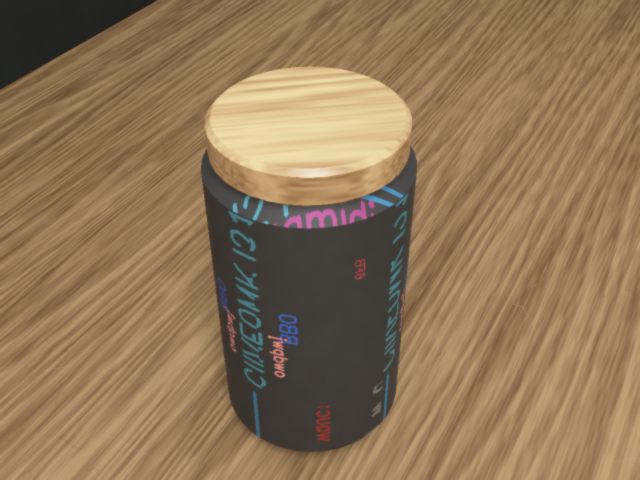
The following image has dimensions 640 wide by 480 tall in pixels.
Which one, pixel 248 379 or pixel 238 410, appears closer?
pixel 248 379

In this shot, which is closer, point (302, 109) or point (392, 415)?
point (302, 109)

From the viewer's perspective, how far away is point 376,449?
1.106ft

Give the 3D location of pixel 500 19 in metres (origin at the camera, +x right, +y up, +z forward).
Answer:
(0.160, 0.195, 0.679)

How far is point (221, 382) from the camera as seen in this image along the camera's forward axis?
366 millimetres

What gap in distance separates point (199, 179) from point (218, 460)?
0.698ft

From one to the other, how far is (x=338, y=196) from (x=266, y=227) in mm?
26

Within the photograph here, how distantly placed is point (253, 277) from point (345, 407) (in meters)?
0.078

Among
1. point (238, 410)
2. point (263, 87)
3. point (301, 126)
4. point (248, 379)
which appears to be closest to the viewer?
point (301, 126)

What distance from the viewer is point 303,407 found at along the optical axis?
31.0 centimetres

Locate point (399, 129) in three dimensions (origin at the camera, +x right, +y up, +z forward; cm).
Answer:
(2.7, 3.7, 25.8)

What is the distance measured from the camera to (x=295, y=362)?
0.960 ft

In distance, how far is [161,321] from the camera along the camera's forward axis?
0.397 m

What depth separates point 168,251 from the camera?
17.31 inches

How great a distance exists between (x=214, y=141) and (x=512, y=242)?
0.242 meters

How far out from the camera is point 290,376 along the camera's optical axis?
0.299 m

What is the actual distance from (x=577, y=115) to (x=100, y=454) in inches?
15.79

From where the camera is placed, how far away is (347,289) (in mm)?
271

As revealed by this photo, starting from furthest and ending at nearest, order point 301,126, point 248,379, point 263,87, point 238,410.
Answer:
point 238,410 → point 248,379 → point 263,87 → point 301,126

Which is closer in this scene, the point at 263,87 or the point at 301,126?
the point at 301,126

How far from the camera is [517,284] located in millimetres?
418

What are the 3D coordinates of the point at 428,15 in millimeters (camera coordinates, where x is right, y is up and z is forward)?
(97, 201, 686)

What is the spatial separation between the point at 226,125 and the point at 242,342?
0.290 ft
